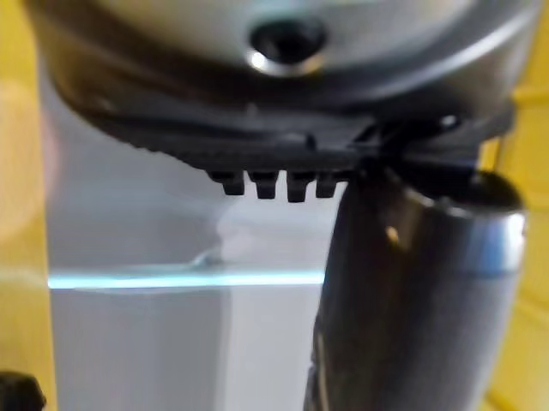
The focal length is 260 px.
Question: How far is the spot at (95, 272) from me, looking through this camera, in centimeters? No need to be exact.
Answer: around 22 centimeters

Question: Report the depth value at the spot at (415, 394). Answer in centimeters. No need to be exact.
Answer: around 5 centimeters

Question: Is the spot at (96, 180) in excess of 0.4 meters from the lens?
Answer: no

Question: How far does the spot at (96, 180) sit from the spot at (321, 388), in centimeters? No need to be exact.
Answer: around 22 centimeters

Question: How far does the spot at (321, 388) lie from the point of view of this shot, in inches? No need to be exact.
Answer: around 3 inches

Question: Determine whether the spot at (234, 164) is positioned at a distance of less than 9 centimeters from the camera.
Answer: yes

